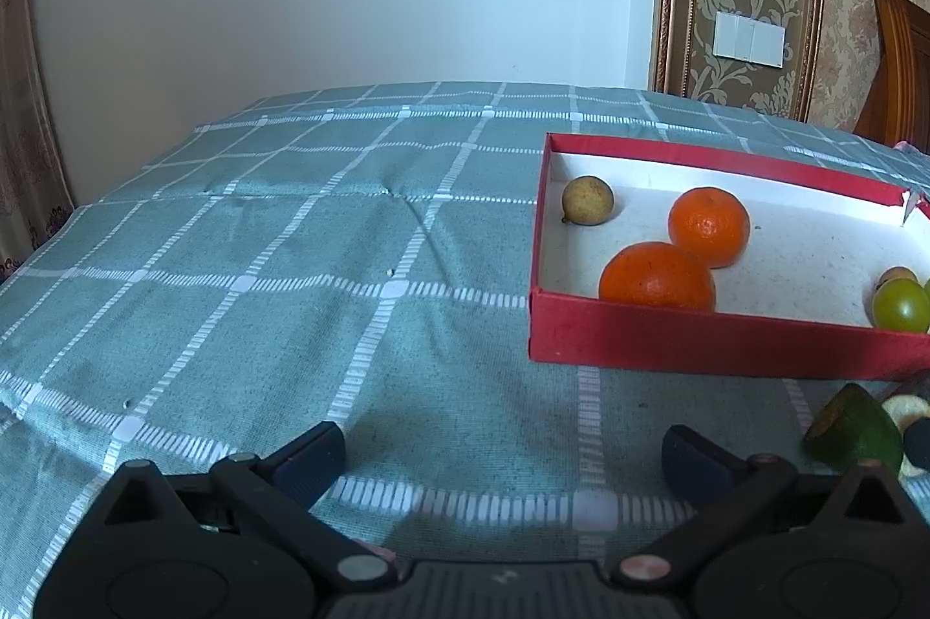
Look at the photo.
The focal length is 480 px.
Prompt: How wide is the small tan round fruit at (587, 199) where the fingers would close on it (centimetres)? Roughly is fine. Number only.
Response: 3

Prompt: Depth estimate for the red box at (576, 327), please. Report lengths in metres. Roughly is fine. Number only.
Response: 0.17

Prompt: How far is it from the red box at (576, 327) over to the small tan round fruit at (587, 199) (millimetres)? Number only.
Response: 112

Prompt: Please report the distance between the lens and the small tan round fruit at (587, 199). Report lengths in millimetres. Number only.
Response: 259

